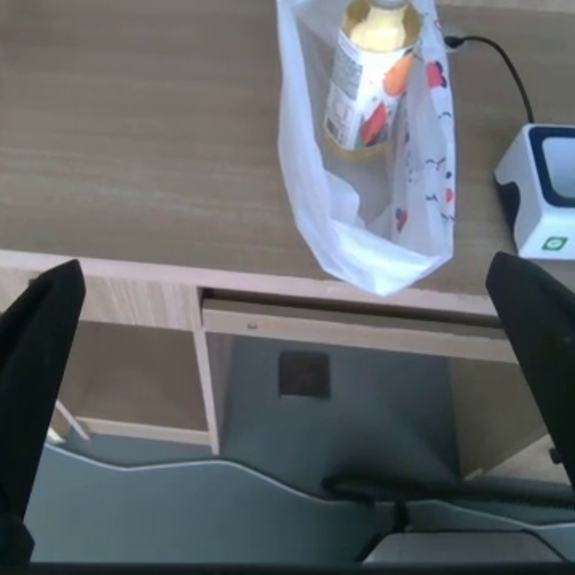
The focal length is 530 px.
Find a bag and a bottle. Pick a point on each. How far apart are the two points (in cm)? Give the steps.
Bag: pixel (406, 224), depth ≈ 45.1 cm
Bottle: pixel (379, 34), depth ≈ 43.8 cm
Gap in the image plane ≈ 16.0 cm
Depth gap = 45.1 − 43.8 = 1.3 cm
Distance = √(gap in the image plane² + depth gap²) = √(16.0² + 1.3²) = 16.1 cm
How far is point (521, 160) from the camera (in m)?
0.48
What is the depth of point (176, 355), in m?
1.08
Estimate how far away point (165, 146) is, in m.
0.56
